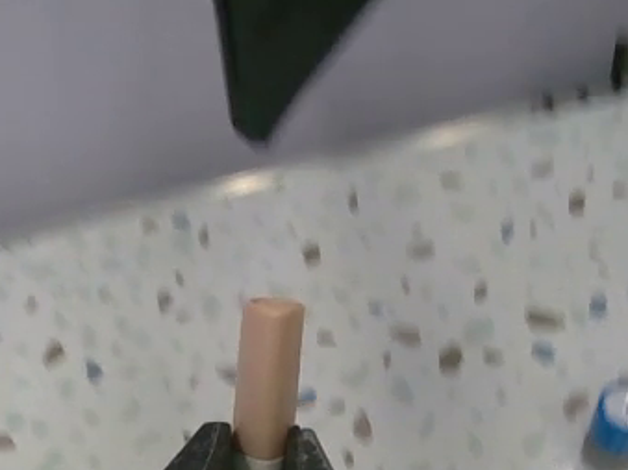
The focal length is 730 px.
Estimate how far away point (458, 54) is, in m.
0.59
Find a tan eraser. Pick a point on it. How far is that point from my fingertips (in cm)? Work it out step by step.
Where the fingertips would meet: at (258, 443), depth ≈ 14.8 cm
Tan eraser: at (273, 322), depth ≈ 14.1 cm
Forward = object depth - fingertip depth = 14.1 - 14.8 = -0.7 cm
Right of the fingertips ≈ 0.3 cm
Down from the fingertips ≈ -2.5 cm
Distance = √(forward² + right² + down²) = √((-0.7)² + 0.3² + (-2.5)²) = 2.6 cm
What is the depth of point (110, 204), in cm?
62.3
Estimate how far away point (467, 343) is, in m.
0.47
